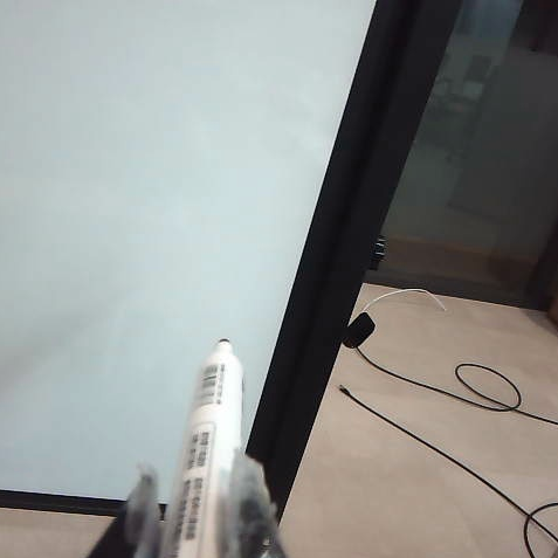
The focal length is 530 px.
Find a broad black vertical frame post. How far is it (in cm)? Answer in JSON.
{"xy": [408, 34], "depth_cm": 24.9}
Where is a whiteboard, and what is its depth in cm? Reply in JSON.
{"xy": [96, 170], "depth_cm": 27.7}
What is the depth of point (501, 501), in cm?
144.6
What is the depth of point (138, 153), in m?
0.275
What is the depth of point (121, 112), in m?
0.266
